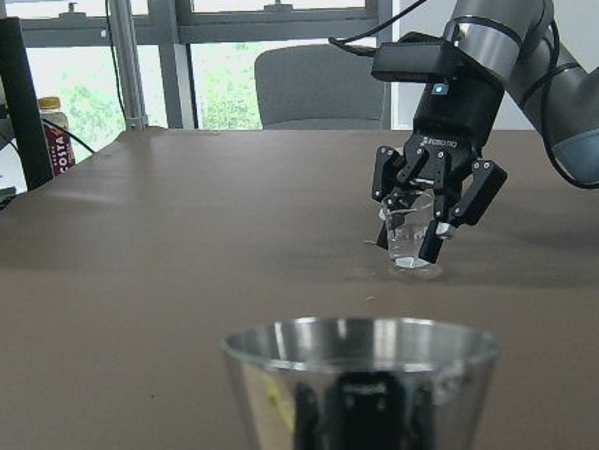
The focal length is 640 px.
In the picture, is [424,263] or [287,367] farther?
[424,263]

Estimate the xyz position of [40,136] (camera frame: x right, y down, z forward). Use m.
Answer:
(-0.374, -0.128, 0.917)

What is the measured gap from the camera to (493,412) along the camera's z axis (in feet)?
1.39

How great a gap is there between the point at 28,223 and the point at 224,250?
0.899 ft

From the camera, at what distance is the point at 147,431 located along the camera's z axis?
16.56 inches

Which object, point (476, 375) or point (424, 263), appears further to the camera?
point (424, 263)

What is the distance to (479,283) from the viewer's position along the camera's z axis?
1.939ft

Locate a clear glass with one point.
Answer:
(410, 238)

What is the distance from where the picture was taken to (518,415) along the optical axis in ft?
1.38

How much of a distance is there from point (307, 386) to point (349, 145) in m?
0.93

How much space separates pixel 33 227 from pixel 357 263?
401 mm

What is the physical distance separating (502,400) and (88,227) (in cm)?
52.2

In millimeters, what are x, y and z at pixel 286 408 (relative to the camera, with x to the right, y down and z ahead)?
(-3, 42, 146)

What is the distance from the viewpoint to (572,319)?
0.53 metres

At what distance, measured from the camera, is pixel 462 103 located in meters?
0.59

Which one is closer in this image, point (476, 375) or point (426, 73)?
point (476, 375)

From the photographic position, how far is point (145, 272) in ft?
2.10

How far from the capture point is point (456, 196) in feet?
1.93
